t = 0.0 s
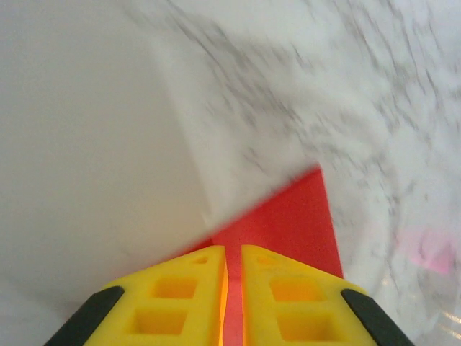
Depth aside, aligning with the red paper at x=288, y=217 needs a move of 0.02 metres right and 0.01 metres up.
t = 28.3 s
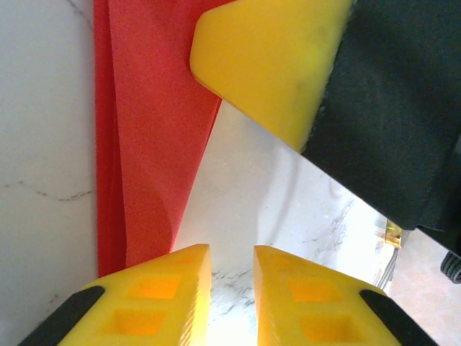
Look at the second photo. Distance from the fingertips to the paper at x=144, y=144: 0.05 metres.
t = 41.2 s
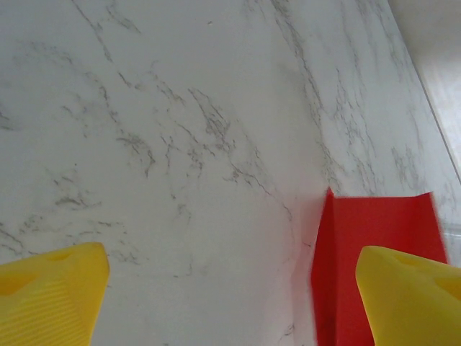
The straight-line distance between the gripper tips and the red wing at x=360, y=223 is 0.16 metres.
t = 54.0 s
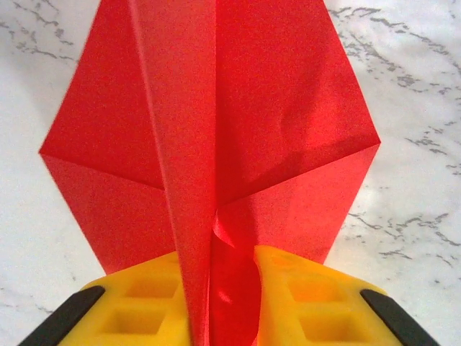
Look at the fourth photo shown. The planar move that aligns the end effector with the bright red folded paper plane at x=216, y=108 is 0.01 metres left and 0.05 metres up.
